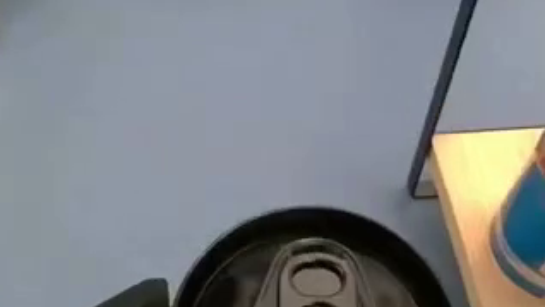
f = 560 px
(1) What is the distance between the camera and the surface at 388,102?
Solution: Somewhere near 35.2cm.
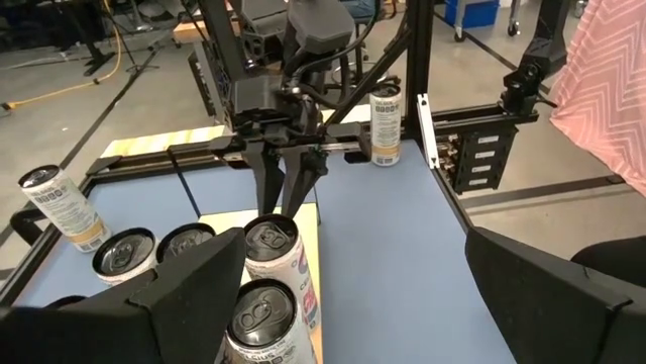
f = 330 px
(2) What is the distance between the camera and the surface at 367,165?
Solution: Somewhere near 68.7cm.
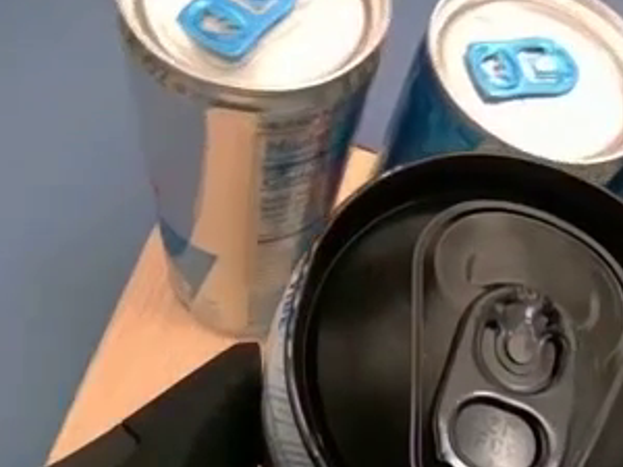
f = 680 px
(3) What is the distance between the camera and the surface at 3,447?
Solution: Somewhere near 26.1cm.
